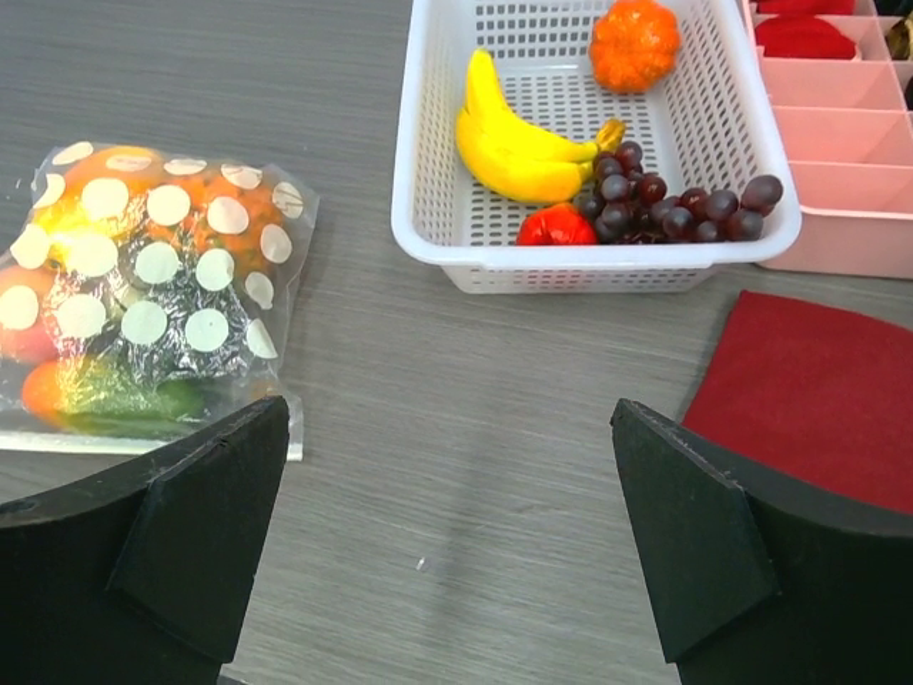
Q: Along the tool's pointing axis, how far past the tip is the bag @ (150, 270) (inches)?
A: 7.7 in
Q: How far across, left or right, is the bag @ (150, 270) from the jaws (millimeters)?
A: 207 mm left
